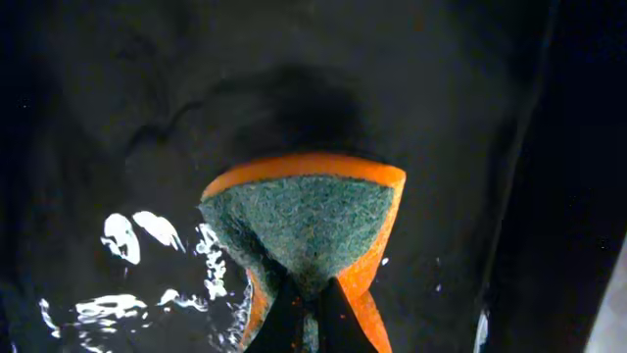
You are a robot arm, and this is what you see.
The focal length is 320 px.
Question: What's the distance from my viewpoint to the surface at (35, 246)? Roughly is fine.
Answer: The surface at (35, 246) sits about 12 cm away.

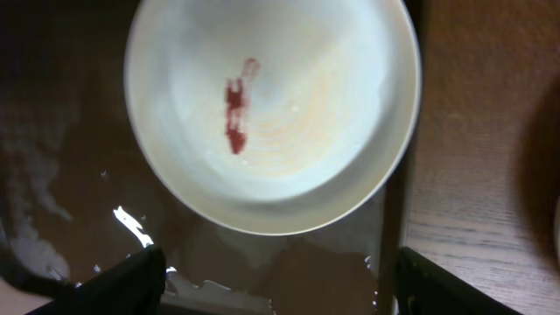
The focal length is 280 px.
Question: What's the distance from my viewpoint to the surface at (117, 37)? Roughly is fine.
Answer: The surface at (117, 37) sits about 22 cm away.

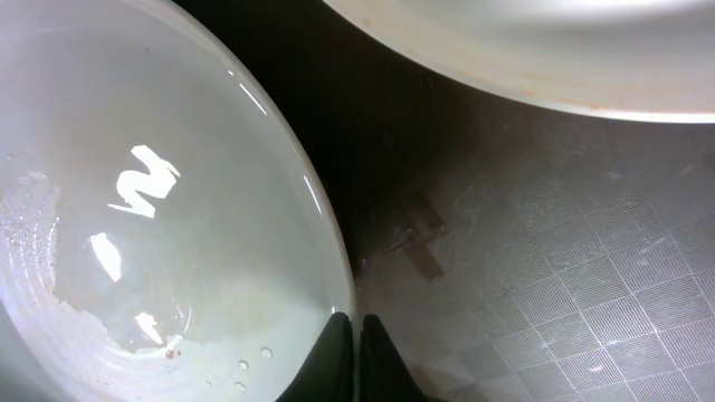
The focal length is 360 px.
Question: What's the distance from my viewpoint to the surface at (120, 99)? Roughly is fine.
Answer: The surface at (120, 99) sits about 11 cm away.

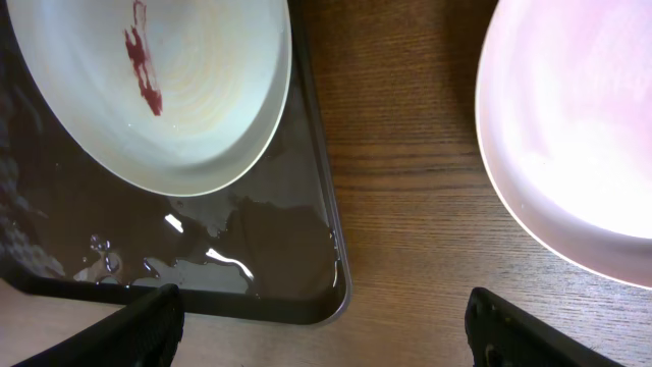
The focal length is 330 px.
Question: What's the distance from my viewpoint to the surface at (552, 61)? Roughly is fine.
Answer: The surface at (552, 61) sits about 14 cm away.

